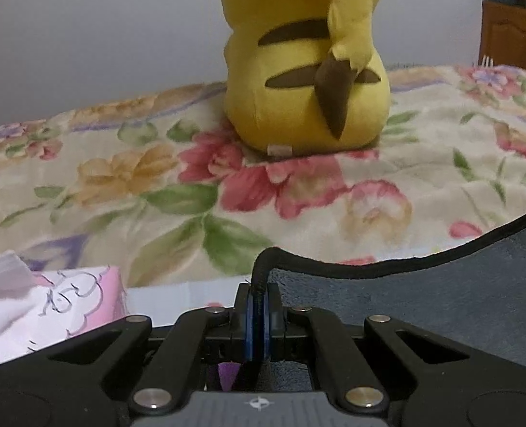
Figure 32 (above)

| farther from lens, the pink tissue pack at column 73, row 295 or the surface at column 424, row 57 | the surface at column 424, row 57 |
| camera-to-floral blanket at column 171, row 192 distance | 40.4 centimetres |
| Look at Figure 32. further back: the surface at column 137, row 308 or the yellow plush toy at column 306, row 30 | the yellow plush toy at column 306, row 30 |
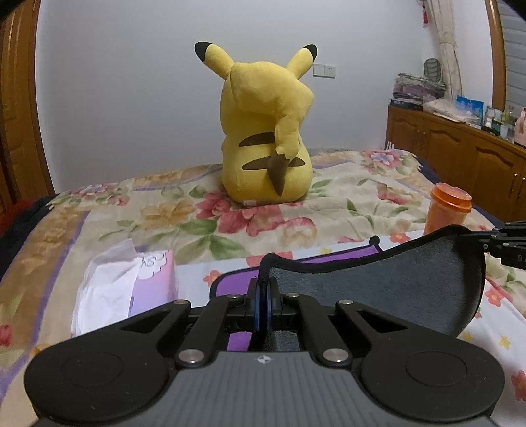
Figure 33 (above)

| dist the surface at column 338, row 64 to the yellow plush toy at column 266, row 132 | 132.4 centimetres |
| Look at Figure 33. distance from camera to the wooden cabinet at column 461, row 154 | 105.6 centimetres |
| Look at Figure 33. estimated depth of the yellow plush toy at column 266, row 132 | 53.1 centimetres |
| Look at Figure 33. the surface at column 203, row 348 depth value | 6.2 centimetres |
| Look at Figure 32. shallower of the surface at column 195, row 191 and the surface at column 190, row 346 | the surface at column 190, row 346 |
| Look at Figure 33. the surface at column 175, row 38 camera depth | 105.0 centimetres |
